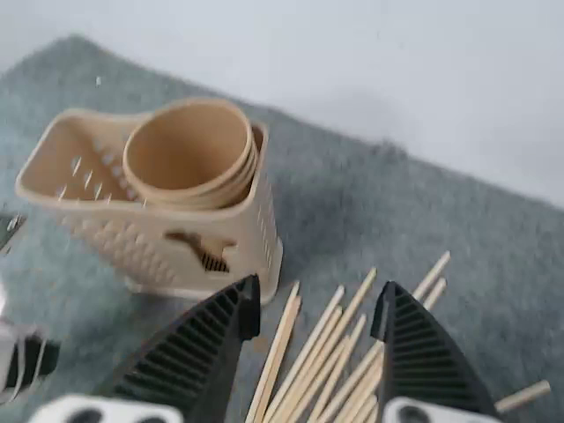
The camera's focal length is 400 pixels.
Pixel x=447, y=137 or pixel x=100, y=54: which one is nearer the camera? pixel x=447, y=137
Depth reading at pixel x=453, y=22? 31.1 cm
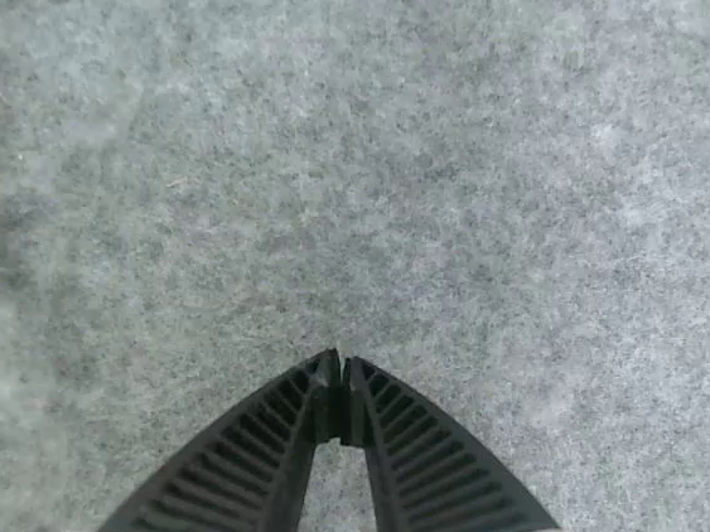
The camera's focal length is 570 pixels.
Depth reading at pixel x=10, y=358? 13.4 cm
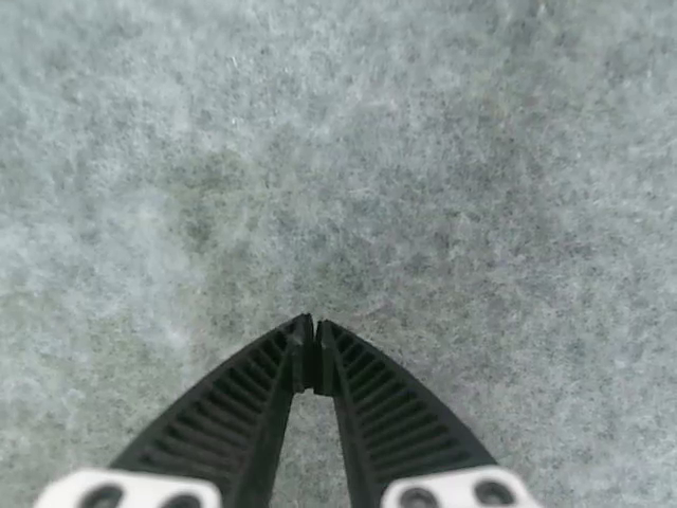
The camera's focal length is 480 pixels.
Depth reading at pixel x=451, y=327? 13.7 cm
